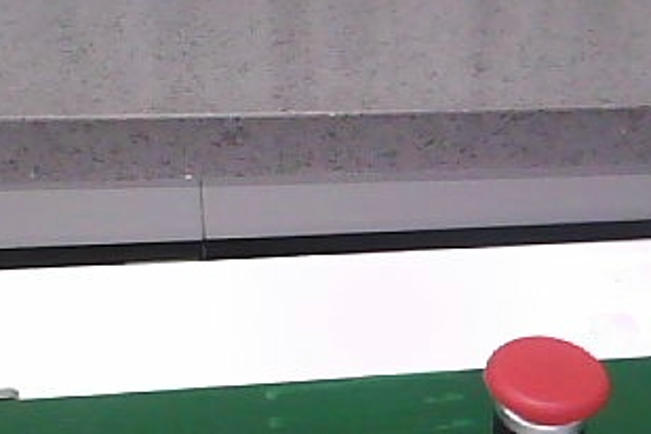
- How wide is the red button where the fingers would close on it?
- about 37 mm
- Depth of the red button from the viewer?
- about 312 mm
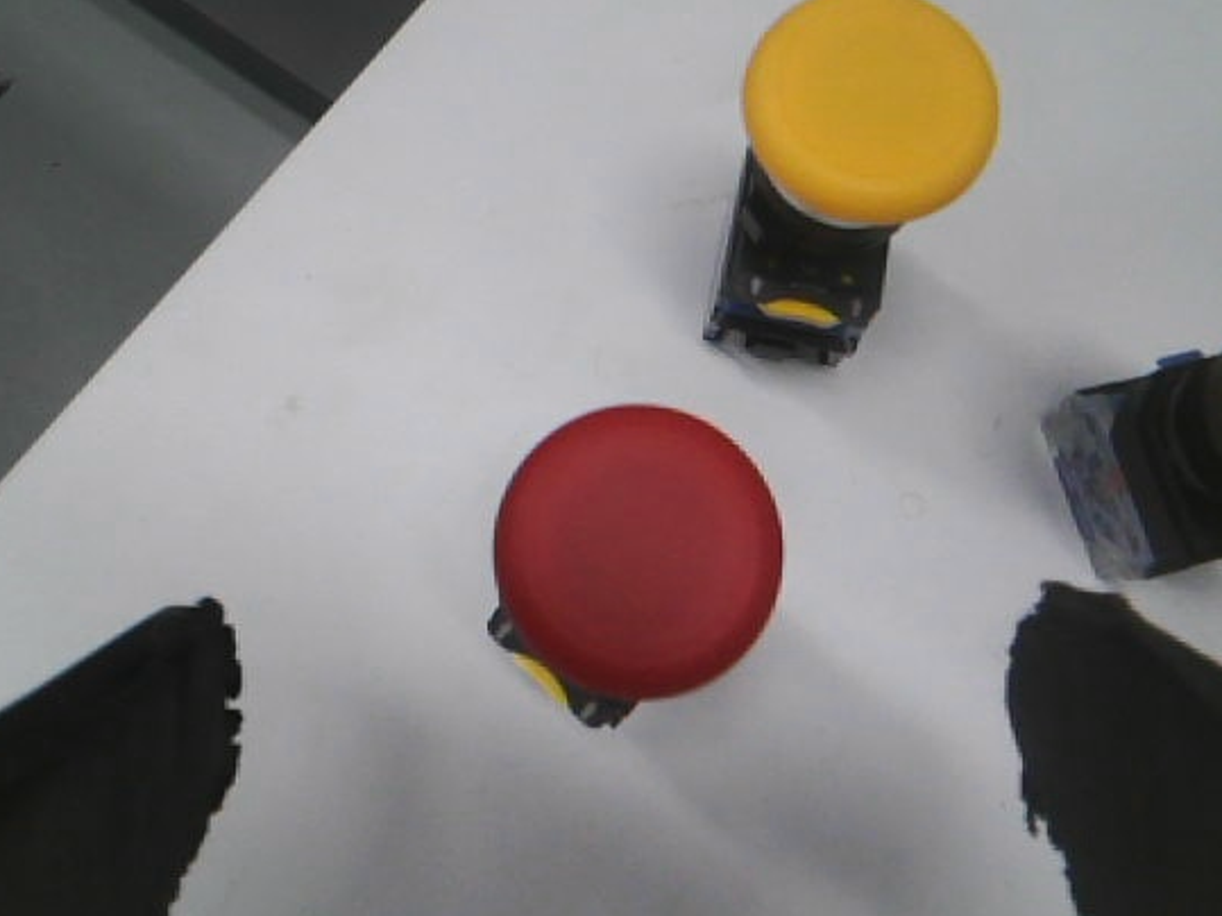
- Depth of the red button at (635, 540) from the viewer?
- about 145 mm
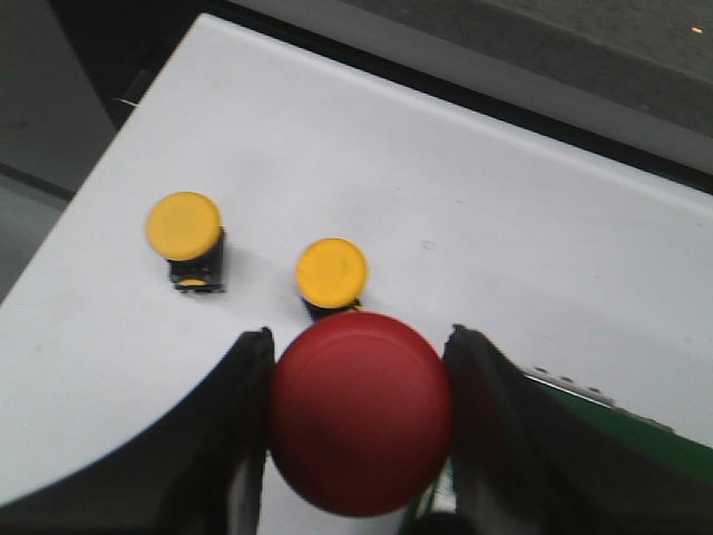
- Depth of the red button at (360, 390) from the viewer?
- about 108 mm
